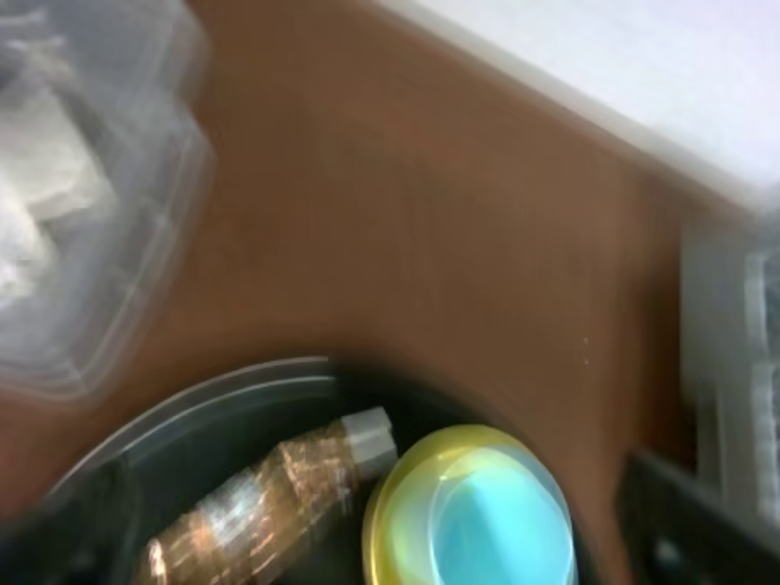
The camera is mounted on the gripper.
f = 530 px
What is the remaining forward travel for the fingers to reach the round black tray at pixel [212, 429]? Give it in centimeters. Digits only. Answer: 15.9
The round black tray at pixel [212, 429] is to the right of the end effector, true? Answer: nope
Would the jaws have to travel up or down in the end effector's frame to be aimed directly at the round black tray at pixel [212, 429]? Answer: down
